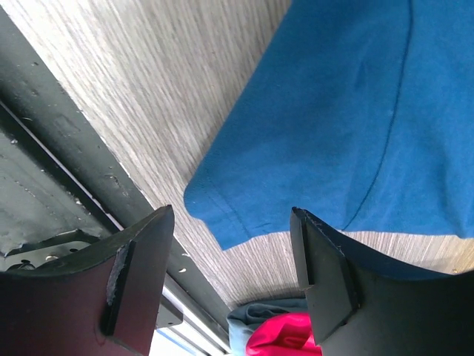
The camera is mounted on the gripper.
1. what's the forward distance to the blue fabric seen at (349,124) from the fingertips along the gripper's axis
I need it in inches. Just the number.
1.4
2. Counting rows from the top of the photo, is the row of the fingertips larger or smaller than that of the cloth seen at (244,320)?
smaller
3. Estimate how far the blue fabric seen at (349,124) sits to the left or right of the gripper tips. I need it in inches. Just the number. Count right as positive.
2.4
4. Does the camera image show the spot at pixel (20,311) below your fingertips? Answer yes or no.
yes
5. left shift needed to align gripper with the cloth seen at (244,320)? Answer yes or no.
no
